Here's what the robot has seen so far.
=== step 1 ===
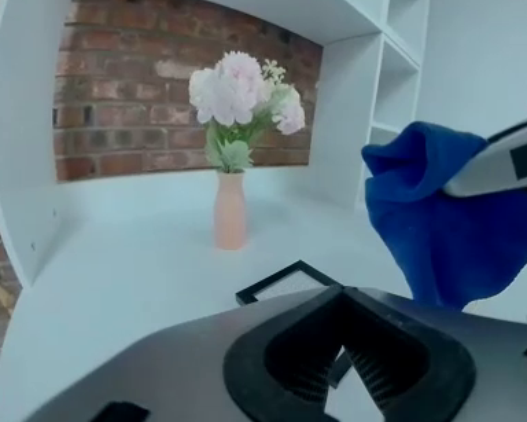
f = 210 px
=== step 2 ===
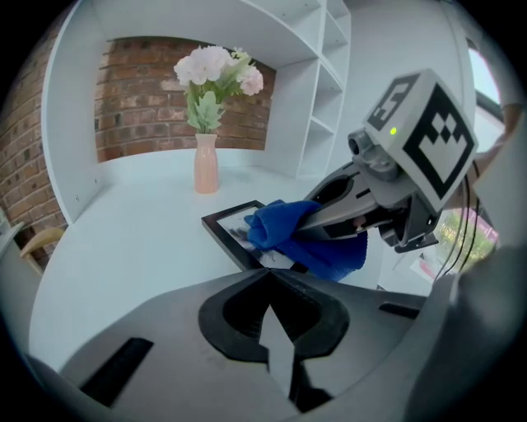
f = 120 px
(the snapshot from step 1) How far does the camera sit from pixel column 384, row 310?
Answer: Approximately 0.075 meters.
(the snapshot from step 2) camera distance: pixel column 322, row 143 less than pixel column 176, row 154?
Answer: No
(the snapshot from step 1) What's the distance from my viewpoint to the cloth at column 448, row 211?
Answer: 0.102 meters.
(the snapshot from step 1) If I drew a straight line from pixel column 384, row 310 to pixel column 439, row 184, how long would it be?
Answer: Straight line: 0.074 meters.
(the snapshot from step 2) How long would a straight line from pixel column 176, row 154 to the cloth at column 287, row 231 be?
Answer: Just about 0.474 meters.
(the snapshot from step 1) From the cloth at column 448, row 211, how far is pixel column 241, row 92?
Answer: Roughly 0.218 meters in a straight line.
